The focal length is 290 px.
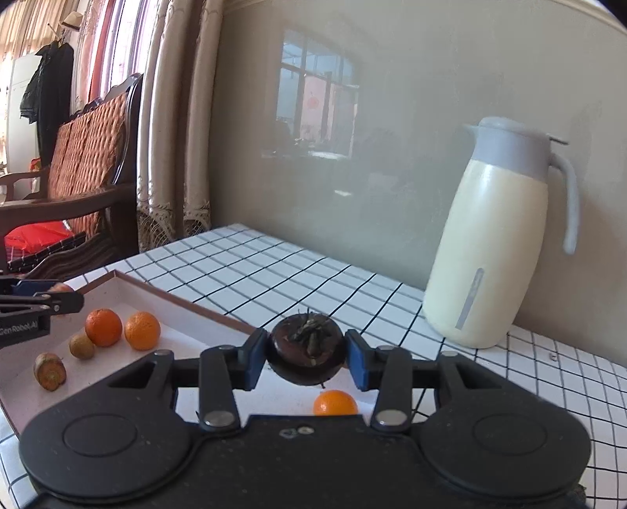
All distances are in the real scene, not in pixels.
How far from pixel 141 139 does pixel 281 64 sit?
35.5 centimetres

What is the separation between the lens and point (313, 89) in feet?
1.53

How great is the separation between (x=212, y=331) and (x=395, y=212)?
1.101 feet

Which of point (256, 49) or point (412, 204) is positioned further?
point (256, 49)

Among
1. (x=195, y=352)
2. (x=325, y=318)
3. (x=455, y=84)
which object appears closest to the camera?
(x=325, y=318)

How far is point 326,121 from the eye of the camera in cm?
47.4

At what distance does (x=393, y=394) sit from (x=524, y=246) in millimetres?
290

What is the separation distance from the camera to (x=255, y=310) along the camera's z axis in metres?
0.35

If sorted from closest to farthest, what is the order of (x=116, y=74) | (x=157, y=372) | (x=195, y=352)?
(x=157, y=372) < (x=195, y=352) < (x=116, y=74)

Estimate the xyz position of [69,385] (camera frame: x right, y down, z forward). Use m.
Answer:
(-0.223, 0.113, 0.190)

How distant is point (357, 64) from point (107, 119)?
0.79 metres

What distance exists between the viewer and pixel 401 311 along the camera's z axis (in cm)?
38.2

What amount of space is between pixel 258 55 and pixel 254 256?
1.431ft

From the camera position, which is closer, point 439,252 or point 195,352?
point 195,352

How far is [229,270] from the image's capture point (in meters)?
0.44

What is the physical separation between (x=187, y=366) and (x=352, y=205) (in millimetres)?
447

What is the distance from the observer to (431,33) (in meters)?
0.32

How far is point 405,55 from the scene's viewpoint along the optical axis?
357mm

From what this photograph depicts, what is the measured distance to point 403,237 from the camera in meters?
0.46

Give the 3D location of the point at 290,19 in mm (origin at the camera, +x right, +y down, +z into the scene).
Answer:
(-33, -501, 435)

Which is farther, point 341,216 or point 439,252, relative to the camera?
point 341,216

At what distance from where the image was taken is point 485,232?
0.27 m

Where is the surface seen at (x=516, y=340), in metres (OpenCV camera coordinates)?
(0.298, 0.106, 0.327)
